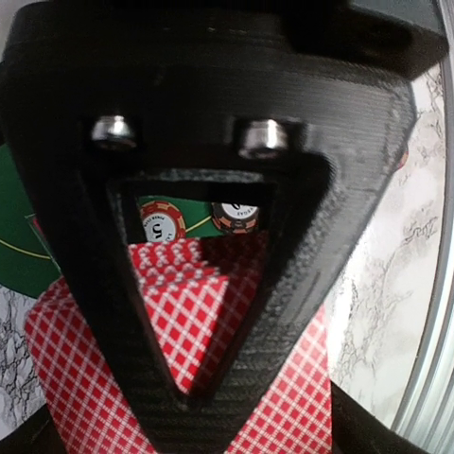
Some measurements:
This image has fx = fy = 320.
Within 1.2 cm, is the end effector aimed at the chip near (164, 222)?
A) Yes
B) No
B
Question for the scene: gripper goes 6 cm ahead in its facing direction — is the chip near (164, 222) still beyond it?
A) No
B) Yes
B
